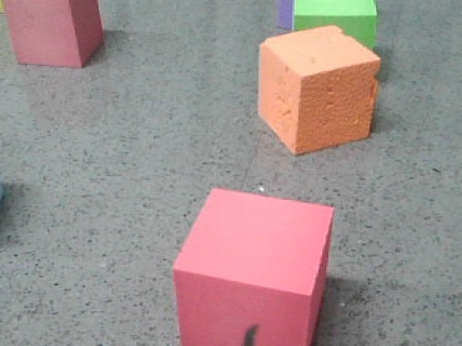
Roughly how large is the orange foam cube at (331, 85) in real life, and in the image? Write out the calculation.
Physical size ~ 8.6 cm
Opposite edges: (259, 100), (375, 77)
Size in pixels = sqrt((375 - 259)**2 + (100 - 77)**2) = 118 px
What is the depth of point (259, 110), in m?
0.470
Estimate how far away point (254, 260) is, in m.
0.269
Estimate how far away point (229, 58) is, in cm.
54.6
